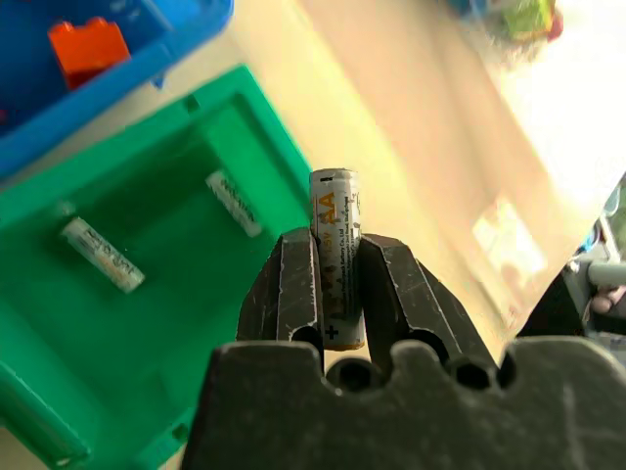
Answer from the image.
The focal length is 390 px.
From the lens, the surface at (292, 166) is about 19.6 cm away.
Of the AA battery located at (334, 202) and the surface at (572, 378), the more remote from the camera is the AA battery located at (334, 202).
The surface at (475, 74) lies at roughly 35.3 cm from the camera.
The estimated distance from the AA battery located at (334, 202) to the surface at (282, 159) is 9.9 cm.
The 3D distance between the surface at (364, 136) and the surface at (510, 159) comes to 17.7 cm.
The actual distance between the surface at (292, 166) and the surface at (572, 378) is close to 15.6 cm.
